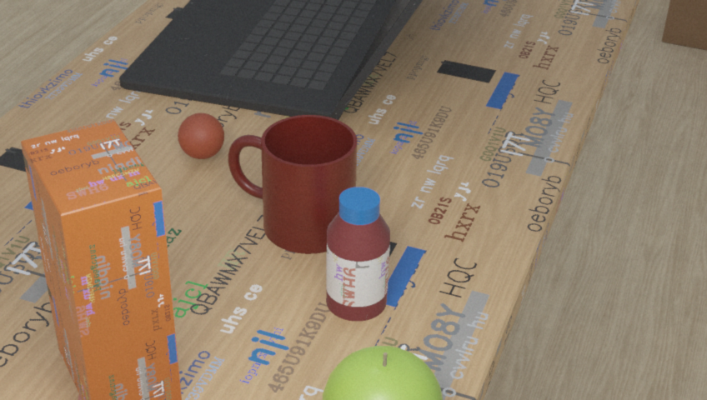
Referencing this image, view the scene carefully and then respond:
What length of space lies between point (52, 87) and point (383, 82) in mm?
339

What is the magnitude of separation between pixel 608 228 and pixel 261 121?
113.6 centimetres

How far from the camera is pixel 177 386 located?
76.0 cm

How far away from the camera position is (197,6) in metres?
1.253

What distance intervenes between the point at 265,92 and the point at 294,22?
0.154 meters

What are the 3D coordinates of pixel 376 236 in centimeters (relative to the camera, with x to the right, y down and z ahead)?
(1.7, 2.7, 80.5)

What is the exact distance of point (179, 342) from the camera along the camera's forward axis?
0.819m

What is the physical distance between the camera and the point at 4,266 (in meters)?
0.886

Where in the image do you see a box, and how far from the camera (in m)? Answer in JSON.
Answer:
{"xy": [105, 262], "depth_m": 0.673}

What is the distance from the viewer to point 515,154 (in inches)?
40.88

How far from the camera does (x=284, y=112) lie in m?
1.081

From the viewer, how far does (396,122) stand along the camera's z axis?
1.081 metres

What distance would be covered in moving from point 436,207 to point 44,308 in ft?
1.126

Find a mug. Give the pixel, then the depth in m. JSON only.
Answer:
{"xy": [299, 187], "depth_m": 0.869}

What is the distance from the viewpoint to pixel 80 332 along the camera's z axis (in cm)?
69.2

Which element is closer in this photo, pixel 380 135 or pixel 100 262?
pixel 100 262

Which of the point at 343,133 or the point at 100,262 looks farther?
the point at 343,133

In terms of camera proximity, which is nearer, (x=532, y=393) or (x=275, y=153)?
(x=275, y=153)

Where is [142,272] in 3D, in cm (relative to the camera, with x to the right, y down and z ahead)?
(-13.3, 4.6, 69.1)
